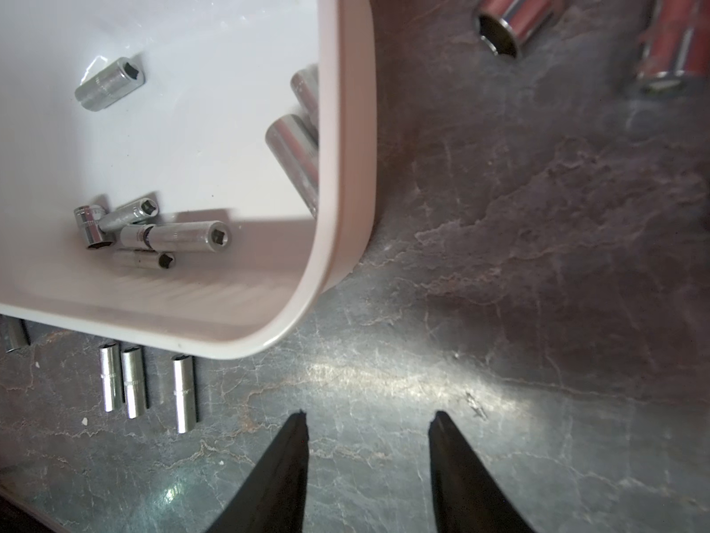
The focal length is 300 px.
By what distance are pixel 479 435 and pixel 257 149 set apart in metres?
0.172

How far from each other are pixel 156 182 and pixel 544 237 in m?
0.222

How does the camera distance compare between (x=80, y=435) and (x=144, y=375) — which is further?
(x=80, y=435)

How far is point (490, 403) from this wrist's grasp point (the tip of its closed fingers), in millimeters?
66

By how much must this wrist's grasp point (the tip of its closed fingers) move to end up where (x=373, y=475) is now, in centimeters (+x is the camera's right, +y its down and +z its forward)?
(0.6, 5.3, 6.2)

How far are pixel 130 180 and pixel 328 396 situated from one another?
0.618ft

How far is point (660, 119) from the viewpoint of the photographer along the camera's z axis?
0.098m

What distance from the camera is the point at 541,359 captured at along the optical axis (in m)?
0.120

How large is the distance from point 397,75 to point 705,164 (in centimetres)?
11.4

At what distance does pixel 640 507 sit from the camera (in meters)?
0.112

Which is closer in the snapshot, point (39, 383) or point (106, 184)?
point (106, 184)

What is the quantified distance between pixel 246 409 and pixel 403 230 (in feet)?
0.472

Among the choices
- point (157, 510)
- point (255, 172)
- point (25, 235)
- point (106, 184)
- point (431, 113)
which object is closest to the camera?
point (431, 113)

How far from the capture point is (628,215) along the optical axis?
10.4 cm

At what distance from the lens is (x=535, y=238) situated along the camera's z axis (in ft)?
0.383

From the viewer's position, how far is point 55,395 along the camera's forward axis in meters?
0.289

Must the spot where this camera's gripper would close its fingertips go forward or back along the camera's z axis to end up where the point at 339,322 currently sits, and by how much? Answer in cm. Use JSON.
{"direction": "forward", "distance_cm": 6.1}

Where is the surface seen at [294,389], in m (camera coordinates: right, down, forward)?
(-0.034, 0.065, 0.173)

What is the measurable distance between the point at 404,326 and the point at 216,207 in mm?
125

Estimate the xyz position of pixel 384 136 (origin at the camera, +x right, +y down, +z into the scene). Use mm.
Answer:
(14, -55, 136)

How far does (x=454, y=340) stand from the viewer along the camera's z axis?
0.439 ft

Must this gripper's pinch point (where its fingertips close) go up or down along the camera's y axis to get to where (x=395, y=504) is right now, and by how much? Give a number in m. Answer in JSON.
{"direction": "down", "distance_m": 0.065}

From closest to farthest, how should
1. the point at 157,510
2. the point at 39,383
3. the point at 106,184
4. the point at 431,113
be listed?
the point at 431,113 → the point at 106,184 → the point at 157,510 → the point at 39,383

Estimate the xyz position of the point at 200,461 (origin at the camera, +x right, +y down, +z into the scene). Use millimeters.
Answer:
(-107, 127, 213)

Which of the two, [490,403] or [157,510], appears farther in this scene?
[157,510]

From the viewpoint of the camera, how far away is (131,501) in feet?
0.834

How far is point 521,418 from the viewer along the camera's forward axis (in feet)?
0.413
